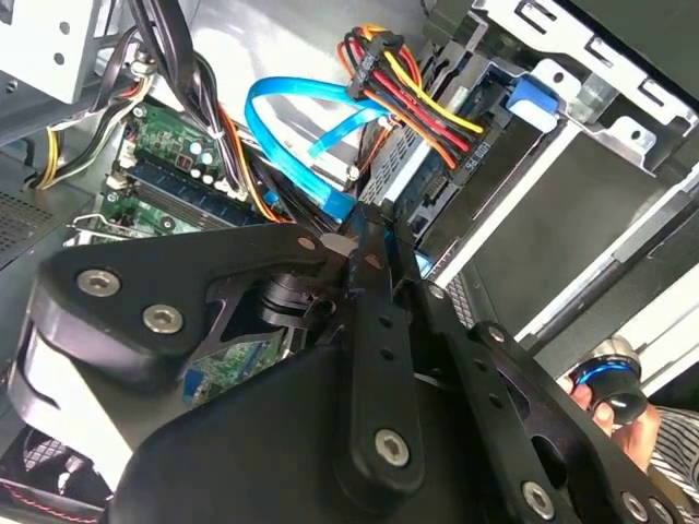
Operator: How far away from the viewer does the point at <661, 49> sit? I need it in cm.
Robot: 12.0 cm or so.
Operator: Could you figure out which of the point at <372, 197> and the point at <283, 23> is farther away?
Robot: It would be the point at <283, 23>.
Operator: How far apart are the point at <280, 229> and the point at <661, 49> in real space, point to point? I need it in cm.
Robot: Close to 11.7 cm.
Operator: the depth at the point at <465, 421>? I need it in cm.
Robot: Approximately 8.0 cm.
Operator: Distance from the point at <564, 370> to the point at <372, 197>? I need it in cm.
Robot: Roughly 11.2 cm in a straight line.
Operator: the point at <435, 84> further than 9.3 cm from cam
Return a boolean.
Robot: True
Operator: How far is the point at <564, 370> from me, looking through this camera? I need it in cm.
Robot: Maybe 18.4 cm.
